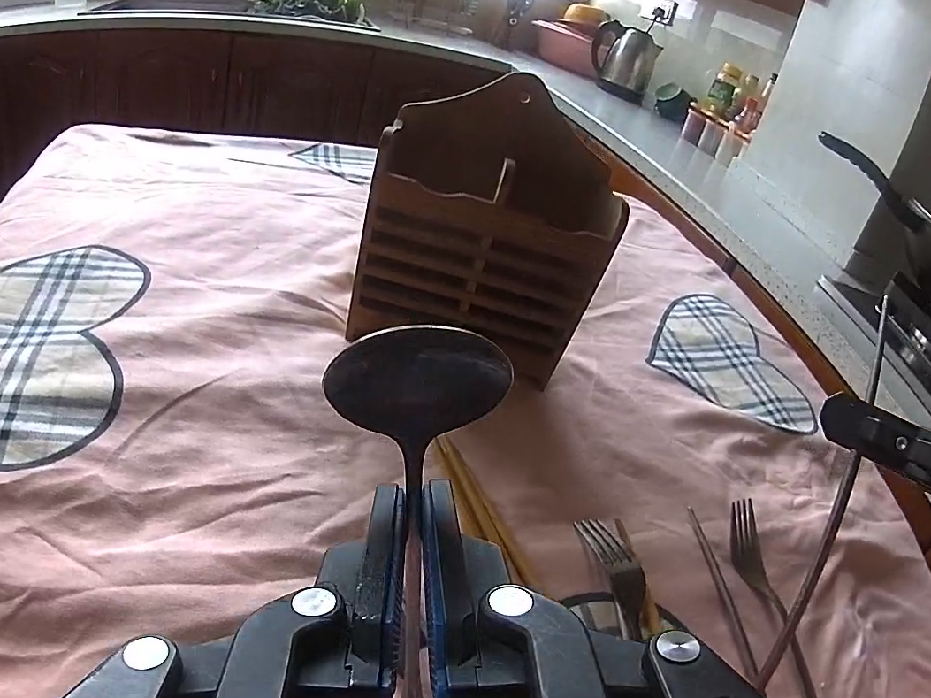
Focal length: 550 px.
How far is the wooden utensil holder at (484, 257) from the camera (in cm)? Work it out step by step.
Real size ≈ 14.6 cm
Edges: (369, 188), (615, 252)
Size in the image = √((615 - 369)² + (252 - 188)²) = 254 px
Distance = focal length · real size / size in the image = 550 · 14.6 / 254 = 31.6 cm
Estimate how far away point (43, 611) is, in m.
0.172
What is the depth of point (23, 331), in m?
0.286
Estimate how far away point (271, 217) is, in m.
0.451
